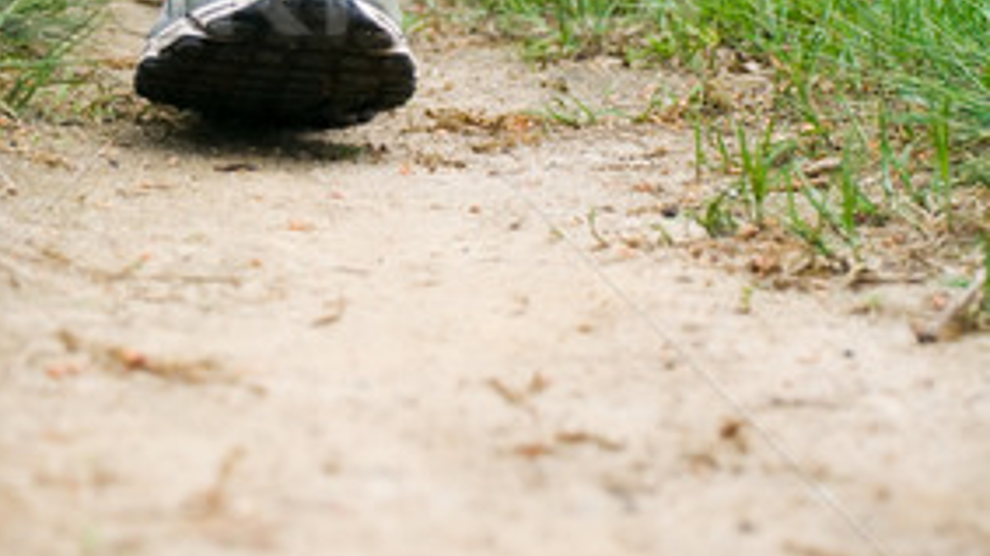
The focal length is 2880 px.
the shoe sole near 285,57 to point 589,424 dist	0.272 meters
the shoe sole near 285,57 camera distance	1.141 meters
excess range of point 753,15 relative to point 106,484	0.457 meters
camera depth of point 676,529	0.855 meters
point 589,424 depth (from camera)	0.911 meters
